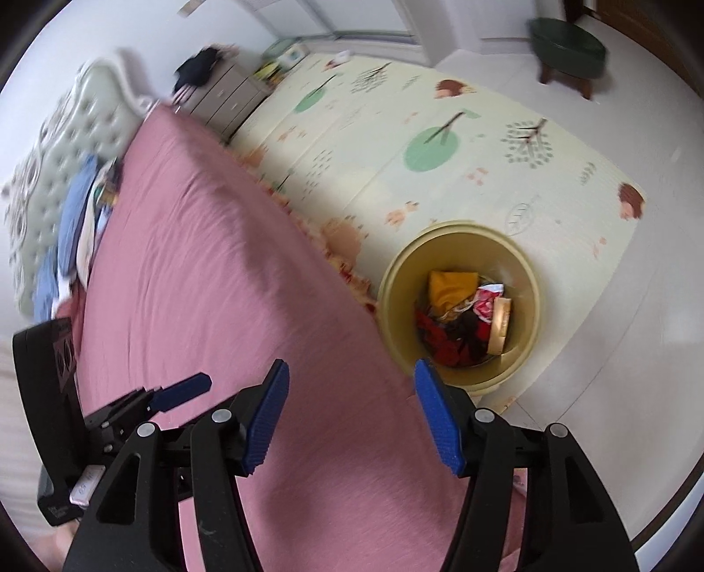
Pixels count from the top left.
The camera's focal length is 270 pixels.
**What's the depth to the surface at (320, 64)?**
roughly 1.111 metres

**How far into the scene is the surface at (161, 152), counting from the camera?**
roughly 0.586 metres

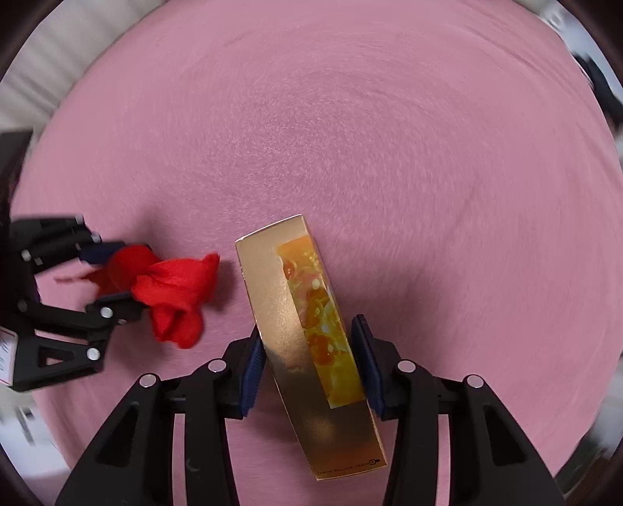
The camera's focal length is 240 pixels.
**What's the depth to the surface at (364, 236)?**
roughly 0.143 metres

**How far into the scene is the surface at (139, 233), counting from the camera?**
roughly 0.171 metres

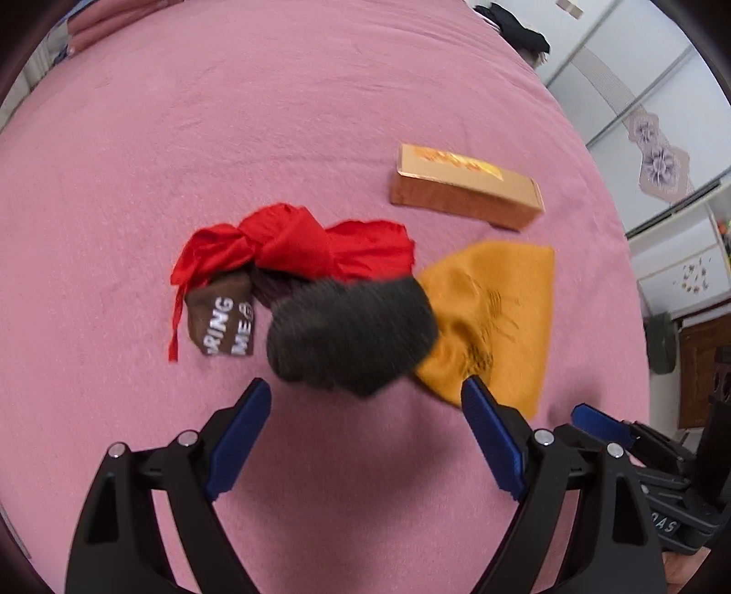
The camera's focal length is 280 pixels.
**What's the depth to the surface at (304, 330)?**
roughly 0.101 metres

**How far into the scene is the surface at (483, 120), counting from the camera?**
roughly 0.260 metres

